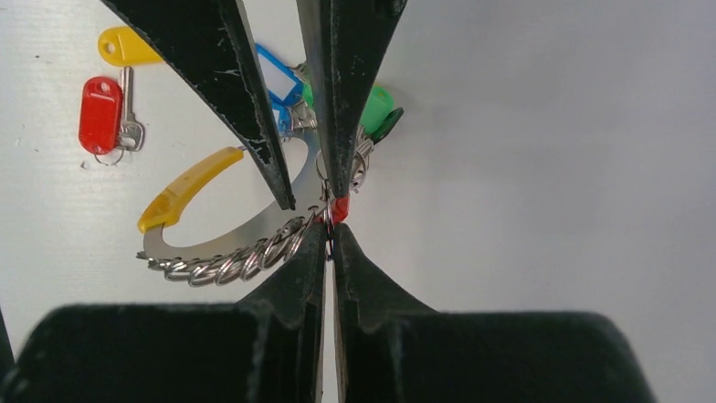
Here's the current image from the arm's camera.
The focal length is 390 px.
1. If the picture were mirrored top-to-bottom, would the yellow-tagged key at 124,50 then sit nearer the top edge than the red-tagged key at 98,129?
no
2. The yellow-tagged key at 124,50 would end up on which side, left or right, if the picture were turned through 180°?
right
